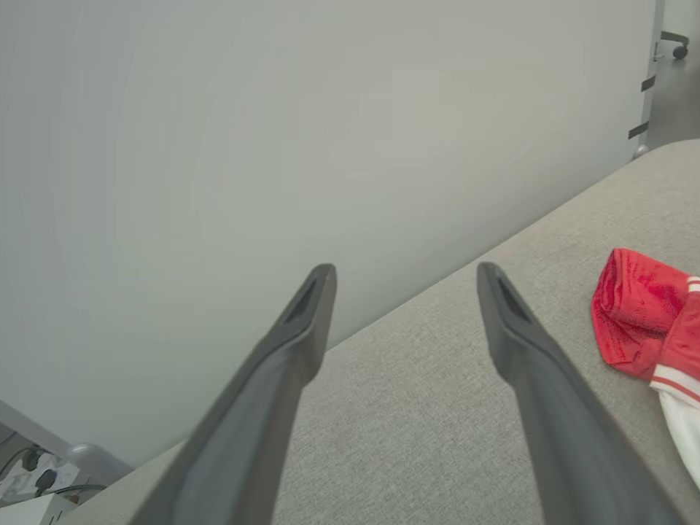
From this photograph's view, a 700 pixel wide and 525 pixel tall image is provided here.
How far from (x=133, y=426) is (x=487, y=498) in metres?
0.569

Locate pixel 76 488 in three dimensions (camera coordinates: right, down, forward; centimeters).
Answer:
(-54.2, 45.1, 75.1)

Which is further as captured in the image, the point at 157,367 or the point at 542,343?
the point at 157,367

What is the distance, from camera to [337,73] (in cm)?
43.3

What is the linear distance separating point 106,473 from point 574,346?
72.1 centimetres

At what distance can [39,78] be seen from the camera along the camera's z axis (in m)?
0.354

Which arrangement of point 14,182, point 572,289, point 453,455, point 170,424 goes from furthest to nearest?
1. point 170,424
2. point 14,182
3. point 572,289
4. point 453,455

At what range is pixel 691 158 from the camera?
437 mm

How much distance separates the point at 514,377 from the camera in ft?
0.248

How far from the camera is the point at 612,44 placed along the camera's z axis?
1.752 feet

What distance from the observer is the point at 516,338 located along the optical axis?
74 mm

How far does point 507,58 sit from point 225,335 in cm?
59.3

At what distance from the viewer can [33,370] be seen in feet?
1.623

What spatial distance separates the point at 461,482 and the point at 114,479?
0.639m

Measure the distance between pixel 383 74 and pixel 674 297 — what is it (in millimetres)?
400

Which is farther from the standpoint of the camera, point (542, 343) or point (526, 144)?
point (526, 144)

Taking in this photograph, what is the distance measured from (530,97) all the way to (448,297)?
1.263 feet

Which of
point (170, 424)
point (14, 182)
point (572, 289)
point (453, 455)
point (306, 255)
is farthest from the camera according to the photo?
point (170, 424)

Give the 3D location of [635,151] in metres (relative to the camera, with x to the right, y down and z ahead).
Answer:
(0.609, -0.238, 0.678)

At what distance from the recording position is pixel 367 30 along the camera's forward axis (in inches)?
16.52

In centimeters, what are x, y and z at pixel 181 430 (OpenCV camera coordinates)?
(-27.5, 27.8, 62.1)

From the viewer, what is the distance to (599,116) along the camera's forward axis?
0.600 m
